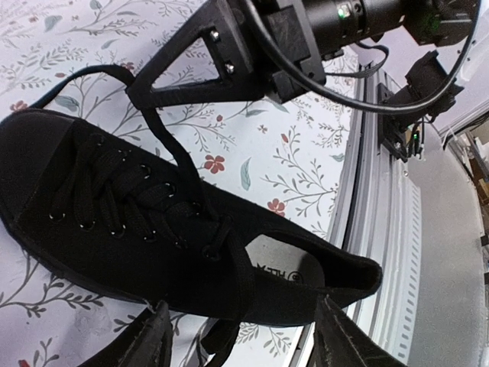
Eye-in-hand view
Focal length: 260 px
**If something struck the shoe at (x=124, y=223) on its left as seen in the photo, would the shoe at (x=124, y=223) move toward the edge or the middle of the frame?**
The middle.

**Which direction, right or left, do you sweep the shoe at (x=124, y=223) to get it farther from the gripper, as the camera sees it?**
Left.

